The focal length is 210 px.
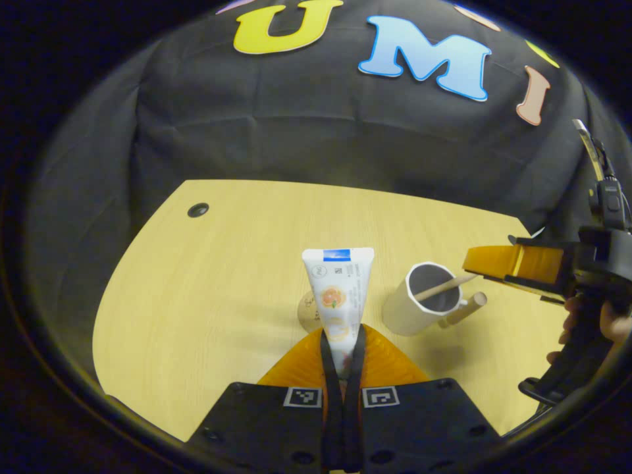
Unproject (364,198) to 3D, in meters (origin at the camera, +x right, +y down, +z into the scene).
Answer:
(0.141, -0.129, 0.593)

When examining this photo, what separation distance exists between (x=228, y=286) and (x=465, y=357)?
47.4 centimetres

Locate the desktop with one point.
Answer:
[230,264]

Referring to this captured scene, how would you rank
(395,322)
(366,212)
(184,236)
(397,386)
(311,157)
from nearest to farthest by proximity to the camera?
(397,386) → (395,322) → (184,236) → (366,212) → (311,157)

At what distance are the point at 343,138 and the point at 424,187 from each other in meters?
0.375

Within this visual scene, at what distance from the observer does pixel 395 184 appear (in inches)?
28.90

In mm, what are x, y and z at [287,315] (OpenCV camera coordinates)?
(-51, 147, 326)

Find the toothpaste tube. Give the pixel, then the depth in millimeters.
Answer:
[337, 297], 107 millimeters

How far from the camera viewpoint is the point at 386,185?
74.4 cm

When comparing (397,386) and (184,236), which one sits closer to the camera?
(397,386)

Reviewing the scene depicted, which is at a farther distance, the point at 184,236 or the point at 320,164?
the point at 320,164

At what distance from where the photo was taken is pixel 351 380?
0.079m

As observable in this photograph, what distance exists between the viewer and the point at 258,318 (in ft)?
1.035

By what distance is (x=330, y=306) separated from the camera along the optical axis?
0.111m

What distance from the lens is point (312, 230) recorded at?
480 mm

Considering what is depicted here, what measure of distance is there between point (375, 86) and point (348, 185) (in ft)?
1.445

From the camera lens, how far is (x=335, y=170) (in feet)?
2.420

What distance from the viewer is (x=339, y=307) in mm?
110

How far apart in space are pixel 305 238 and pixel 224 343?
0.295 m
